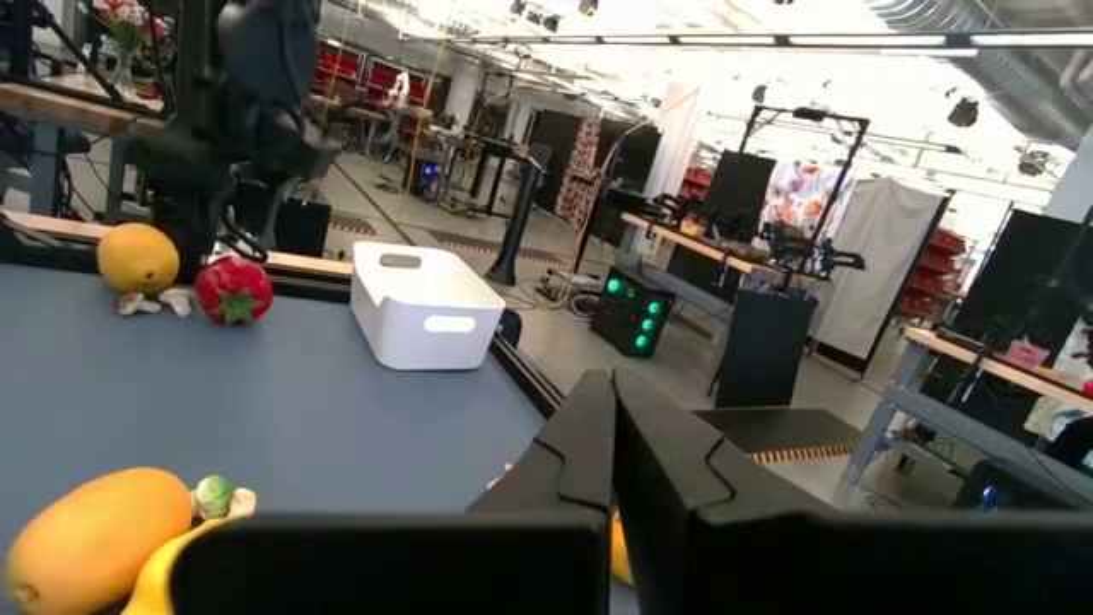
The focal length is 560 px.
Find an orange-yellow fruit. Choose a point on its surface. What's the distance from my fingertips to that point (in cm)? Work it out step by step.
Where the fingertips would meet: at (598, 400), depth ≈ 10.9 cm
Orange-yellow fruit: at (89, 540), depth ≈ 24.4 cm
Forward = object depth − fingertip depth = 24.4 − 10.9 = 13.5 cm
Right of the fingertips ≈ -21.2 cm
Down from the fingertips ≈ 8.5 cm
Straight-line distance = √(forward² + right² + down²) = √(13.5² + (-21.2)² + 8.5²) = 26.5 cm
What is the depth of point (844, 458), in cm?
315.9
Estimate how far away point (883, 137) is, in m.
5.007
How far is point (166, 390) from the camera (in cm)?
43.7
